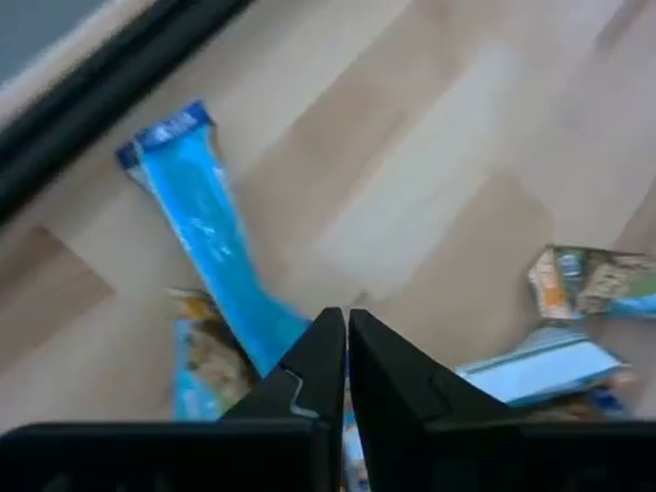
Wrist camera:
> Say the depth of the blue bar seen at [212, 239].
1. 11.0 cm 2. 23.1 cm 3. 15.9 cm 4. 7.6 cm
3.
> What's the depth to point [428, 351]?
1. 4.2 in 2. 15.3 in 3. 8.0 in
3.
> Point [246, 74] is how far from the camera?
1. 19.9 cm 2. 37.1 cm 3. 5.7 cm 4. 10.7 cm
1.
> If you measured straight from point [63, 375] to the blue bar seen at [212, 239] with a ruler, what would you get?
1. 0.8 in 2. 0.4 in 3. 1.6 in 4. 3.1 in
4.
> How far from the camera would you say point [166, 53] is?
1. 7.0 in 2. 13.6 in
1.
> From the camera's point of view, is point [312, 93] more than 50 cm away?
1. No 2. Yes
1.
